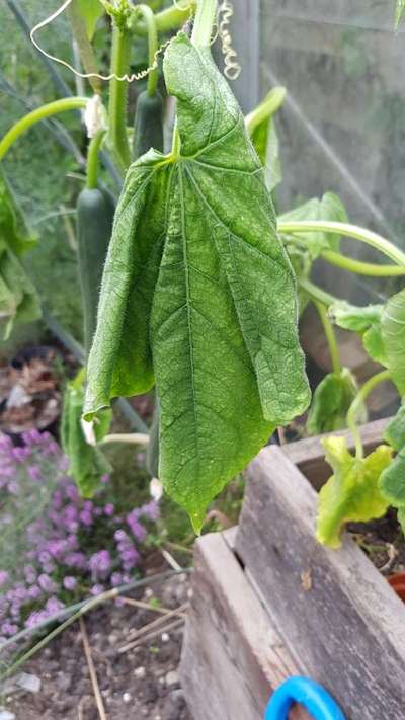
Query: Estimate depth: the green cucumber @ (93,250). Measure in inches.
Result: Depth: 28.2in.
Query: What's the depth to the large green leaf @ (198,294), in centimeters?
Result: It's 52.0cm away.
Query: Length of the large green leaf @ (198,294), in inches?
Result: Roughly 9.4in at its longest.
